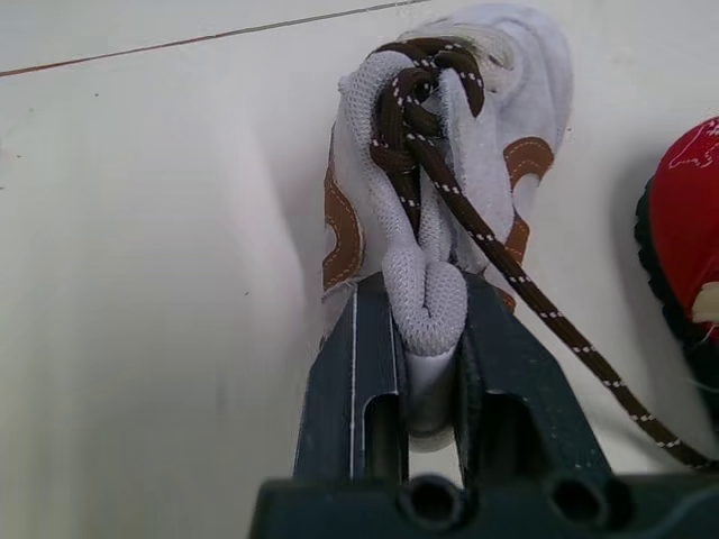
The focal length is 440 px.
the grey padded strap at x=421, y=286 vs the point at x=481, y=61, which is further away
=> The point at x=481, y=61.
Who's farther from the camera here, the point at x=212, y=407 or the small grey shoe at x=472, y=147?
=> The point at x=212, y=407.
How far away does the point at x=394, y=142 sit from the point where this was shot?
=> 3 inches.
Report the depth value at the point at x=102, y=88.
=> 7 inches.
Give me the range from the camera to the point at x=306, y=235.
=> 6 inches.
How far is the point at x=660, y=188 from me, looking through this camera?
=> 6 inches.
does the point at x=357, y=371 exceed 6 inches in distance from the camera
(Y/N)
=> N.
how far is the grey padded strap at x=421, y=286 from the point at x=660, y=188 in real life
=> 5 inches.
